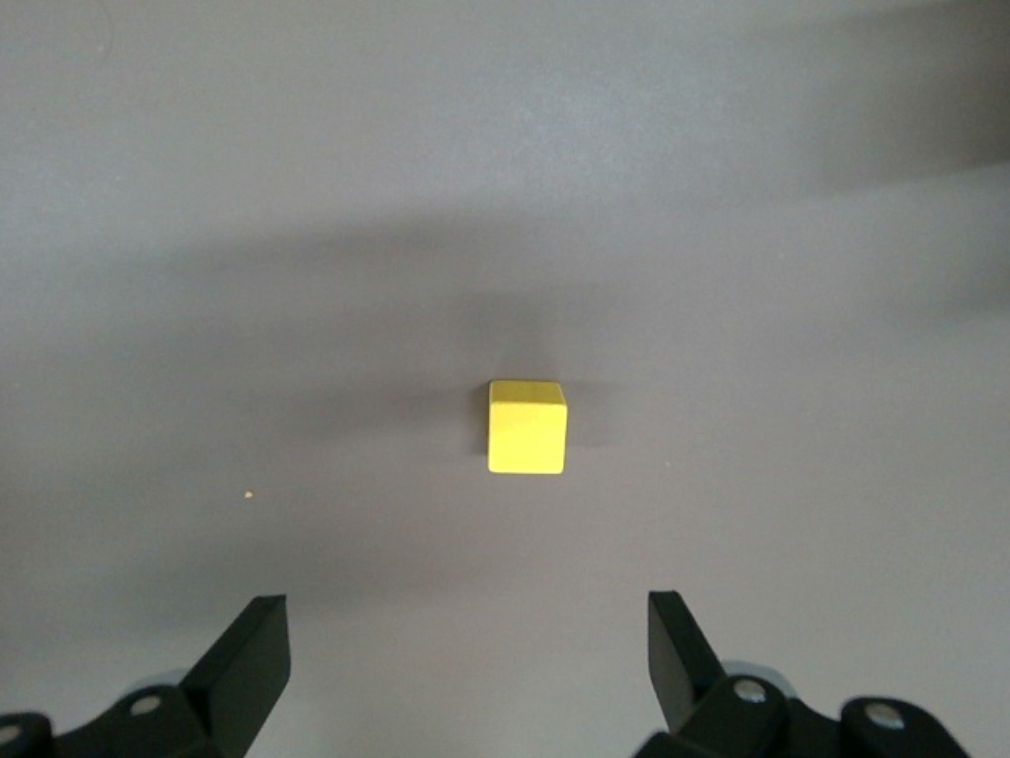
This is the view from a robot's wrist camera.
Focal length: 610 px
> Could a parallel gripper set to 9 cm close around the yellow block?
Yes.
